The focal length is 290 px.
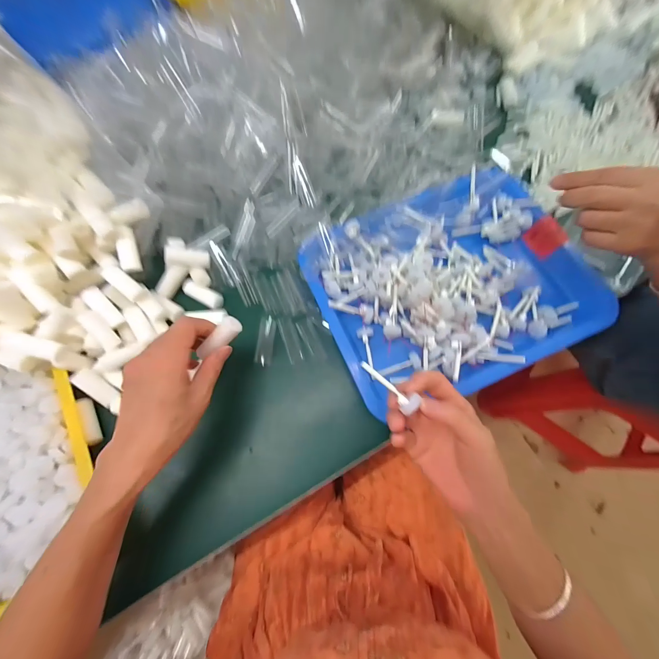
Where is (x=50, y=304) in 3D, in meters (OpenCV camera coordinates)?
(-0.313, -0.028, 0.328)

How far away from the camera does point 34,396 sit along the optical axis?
1.092ft

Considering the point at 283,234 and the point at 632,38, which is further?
the point at 632,38

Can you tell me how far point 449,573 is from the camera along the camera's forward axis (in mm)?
414

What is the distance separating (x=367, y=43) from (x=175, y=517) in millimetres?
698

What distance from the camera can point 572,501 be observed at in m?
0.96

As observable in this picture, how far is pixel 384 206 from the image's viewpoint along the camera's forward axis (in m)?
0.41

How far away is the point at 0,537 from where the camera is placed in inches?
10.88

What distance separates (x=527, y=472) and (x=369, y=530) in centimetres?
82.6

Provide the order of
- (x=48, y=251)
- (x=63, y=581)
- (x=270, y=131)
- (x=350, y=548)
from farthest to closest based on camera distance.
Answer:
(x=350, y=548)
(x=270, y=131)
(x=48, y=251)
(x=63, y=581)

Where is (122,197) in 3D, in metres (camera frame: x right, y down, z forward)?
(-0.245, -0.156, 0.346)

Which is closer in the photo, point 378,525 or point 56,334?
point 56,334

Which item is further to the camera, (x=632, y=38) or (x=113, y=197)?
(x=632, y=38)

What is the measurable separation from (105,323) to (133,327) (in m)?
0.03

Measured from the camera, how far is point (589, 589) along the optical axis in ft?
2.95

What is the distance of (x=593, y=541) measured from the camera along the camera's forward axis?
927 mm

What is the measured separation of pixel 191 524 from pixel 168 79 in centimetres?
53.4

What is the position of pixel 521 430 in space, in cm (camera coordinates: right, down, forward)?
(65.5, 34.6, 99.9)

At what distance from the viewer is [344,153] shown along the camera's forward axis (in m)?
0.42

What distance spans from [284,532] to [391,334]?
0.34m

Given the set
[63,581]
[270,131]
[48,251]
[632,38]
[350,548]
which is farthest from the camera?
[632,38]

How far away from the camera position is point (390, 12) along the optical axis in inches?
17.41

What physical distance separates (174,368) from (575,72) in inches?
29.72
